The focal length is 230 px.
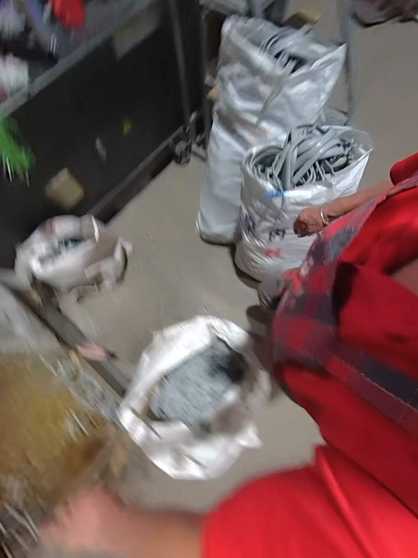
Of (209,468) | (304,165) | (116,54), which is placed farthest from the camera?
(116,54)

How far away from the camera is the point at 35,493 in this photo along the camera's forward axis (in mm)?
1030

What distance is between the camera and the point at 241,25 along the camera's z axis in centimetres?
76.8

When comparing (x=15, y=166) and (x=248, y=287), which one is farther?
(x=248, y=287)

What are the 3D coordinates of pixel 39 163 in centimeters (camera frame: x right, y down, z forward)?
(-79.9, -54.6, 109.9)

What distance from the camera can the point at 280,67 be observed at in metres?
0.728

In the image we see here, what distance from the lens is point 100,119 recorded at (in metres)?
1.184

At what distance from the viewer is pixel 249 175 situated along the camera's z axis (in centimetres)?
74.2

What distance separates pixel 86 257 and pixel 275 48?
108.2cm

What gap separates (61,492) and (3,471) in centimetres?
28.8

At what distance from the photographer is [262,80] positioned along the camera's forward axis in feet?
2.415

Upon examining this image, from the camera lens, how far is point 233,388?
972mm

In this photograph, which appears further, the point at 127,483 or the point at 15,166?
the point at 127,483

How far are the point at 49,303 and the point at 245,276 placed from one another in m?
1.184

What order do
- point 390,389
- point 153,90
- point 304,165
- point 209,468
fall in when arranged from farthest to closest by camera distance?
1. point 153,90
2. point 209,468
3. point 304,165
4. point 390,389

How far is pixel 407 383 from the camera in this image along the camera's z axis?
0.481 feet

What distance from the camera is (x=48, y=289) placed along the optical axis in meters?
1.369

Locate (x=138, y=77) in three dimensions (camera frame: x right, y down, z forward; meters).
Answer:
(-0.353, -1.012, 1.167)

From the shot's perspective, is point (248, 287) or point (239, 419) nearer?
point (239, 419)

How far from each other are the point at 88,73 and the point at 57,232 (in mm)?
689

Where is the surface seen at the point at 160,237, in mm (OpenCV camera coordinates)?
(-322, -280, 1555)

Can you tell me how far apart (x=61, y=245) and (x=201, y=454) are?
1.160 metres

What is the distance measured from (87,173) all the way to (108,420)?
1.278m
